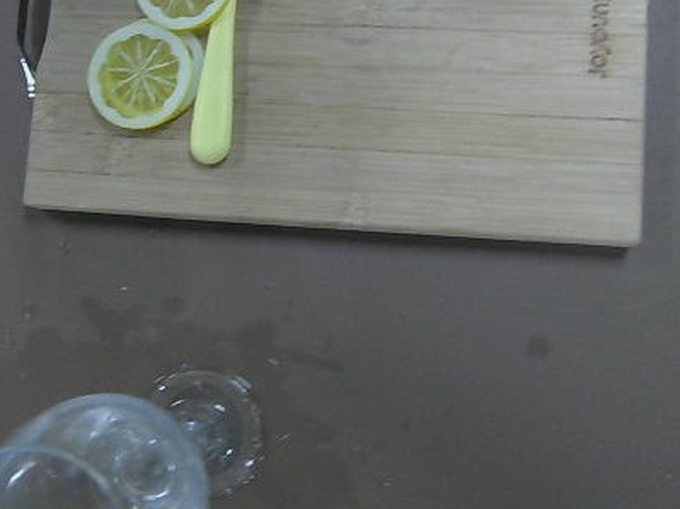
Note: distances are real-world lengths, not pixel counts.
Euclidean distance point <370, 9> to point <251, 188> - 0.116 m
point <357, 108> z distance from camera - 0.418 m
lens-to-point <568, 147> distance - 0.408 m
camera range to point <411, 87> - 0.416 m
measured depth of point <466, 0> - 0.416 m
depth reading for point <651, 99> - 0.421 m
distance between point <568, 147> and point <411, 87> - 0.086 m
